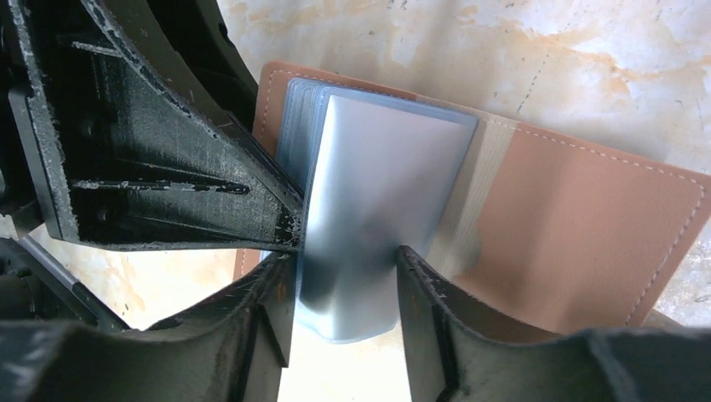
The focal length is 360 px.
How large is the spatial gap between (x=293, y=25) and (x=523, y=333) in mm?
190

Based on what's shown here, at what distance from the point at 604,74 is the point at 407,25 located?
0.274 ft

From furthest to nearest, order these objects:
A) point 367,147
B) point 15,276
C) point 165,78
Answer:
point 15,276 → point 367,147 → point 165,78

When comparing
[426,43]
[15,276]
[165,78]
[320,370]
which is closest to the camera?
[165,78]

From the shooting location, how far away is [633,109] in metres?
0.128

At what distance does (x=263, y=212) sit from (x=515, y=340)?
0.089 meters

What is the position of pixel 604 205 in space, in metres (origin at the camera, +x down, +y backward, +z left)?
(0.001, -0.125, -0.087)

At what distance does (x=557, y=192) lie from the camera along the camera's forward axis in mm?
133

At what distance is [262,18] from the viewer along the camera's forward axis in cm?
20.7

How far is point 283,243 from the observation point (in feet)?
0.425

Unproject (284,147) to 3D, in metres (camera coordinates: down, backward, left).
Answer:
(-0.020, -0.127, 0.025)

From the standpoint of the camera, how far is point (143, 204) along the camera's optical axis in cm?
12.4

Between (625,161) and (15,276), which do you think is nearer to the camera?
(625,161)

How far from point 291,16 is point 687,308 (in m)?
0.217

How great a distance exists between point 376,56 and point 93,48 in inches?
4.64

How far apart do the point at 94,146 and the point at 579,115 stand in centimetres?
16.7

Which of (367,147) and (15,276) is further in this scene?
(15,276)

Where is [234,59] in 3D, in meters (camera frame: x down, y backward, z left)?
(-0.053, -0.133, 0.045)

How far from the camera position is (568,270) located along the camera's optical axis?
0.133m

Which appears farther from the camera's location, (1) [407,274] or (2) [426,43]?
(2) [426,43]

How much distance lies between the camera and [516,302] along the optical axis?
0.145 metres

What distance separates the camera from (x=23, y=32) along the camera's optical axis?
0.268 ft

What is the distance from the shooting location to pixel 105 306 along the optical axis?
1.014ft

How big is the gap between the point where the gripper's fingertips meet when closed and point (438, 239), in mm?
42

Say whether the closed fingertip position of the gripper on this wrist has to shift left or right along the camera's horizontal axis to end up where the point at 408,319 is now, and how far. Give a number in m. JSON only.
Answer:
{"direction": "right", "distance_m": 0.021}

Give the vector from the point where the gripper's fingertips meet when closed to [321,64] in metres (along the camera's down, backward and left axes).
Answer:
(-0.093, -0.041, 0.014)

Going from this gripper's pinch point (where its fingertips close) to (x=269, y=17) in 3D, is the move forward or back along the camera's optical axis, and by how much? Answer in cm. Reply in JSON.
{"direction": "forward", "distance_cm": 5.5}
